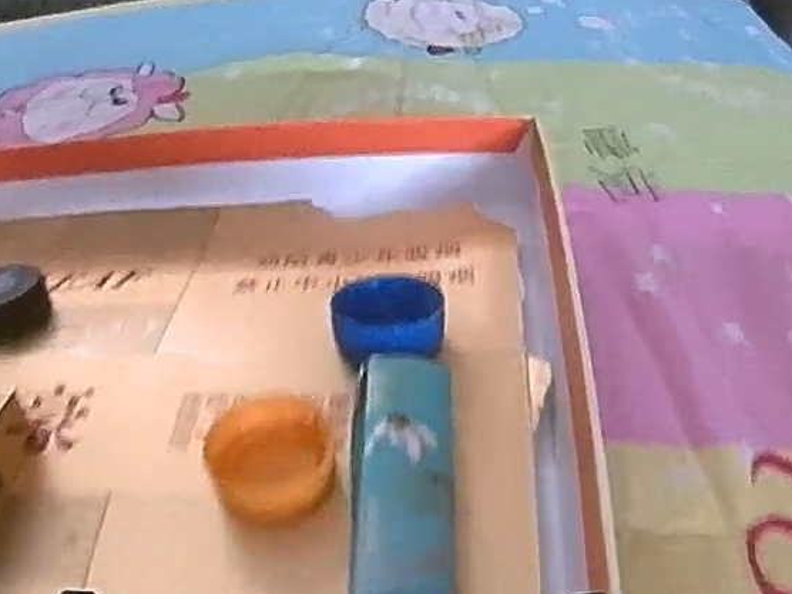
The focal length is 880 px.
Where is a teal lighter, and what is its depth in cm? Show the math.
Location: (400, 429)
Opposite edges: (353, 519), (452, 519)
Size in pixels = 452 - 353 = 99 px
True size ≈ 2.1 cm
Distance from the camera = focal length · true size / size in pixels = 880 · 2.1 / 99 = 18.7 cm
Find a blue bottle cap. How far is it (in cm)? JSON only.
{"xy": [393, 314], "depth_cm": 23.5}
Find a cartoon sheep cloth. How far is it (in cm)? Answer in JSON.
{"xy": [108, 101], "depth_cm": 40.7}
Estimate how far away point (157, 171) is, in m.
0.298
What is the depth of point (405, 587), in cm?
17.0
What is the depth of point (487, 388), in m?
0.219
